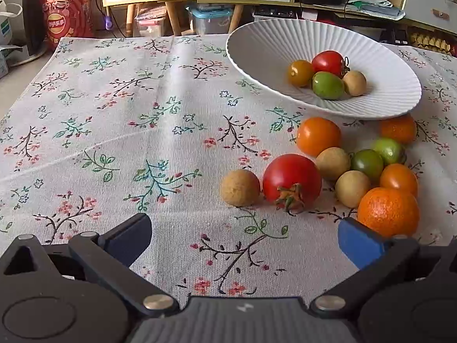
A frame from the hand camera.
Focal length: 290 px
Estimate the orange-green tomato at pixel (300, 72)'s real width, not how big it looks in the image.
The orange-green tomato at pixel (300, 72): about 2.5 cm.
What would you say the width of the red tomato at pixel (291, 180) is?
Close to 3.7 cm.
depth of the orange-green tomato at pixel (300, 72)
About 28.0 cm from the camera.
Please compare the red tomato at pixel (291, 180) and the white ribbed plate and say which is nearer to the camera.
The red tomato is closer.
